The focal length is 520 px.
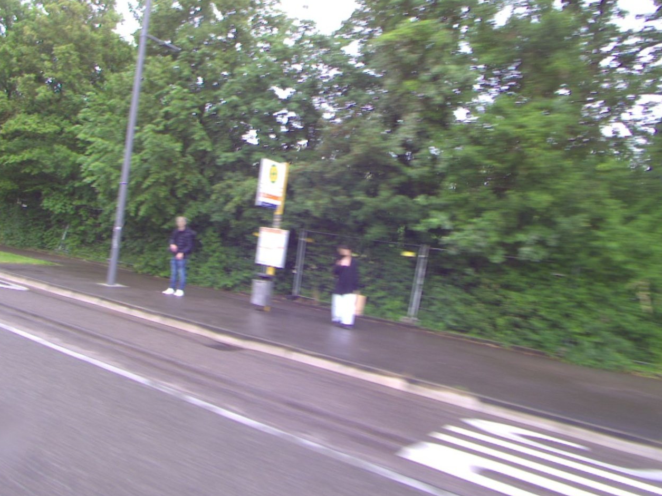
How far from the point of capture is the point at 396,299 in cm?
1337

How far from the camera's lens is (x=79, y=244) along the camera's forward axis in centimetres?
2013

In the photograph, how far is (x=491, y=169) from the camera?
12.1m

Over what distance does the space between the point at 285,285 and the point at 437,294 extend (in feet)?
16.3

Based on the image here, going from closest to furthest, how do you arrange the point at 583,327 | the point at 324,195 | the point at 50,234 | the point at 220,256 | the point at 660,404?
1. the point at 660,404
2. the point at 583,327
3. the point at 324,195
4. the point at 220,256
5. the point at 50,234

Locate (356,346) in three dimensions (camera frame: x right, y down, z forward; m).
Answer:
(0.45, 1.68, 9.17)

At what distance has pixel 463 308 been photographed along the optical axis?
12.1 metres

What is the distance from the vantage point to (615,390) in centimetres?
816

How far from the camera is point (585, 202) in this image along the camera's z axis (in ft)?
35.0

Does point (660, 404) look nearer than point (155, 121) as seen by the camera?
Yes

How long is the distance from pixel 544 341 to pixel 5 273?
13.0 m

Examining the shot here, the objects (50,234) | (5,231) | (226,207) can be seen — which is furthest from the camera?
(5,231)

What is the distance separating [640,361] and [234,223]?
1061 centimetres

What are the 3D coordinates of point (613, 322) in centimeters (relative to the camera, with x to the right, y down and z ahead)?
(563, 144, 1065)

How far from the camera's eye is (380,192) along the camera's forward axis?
1381cm

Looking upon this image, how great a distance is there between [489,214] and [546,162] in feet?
5.14

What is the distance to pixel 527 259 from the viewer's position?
11.3 m

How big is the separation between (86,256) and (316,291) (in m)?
10.7

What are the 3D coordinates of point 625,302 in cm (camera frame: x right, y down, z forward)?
(586, 106, 1066)

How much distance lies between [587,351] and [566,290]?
1308 millimetres

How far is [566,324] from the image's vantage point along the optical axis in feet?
36.3

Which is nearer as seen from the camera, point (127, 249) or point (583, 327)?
point (583, 327)
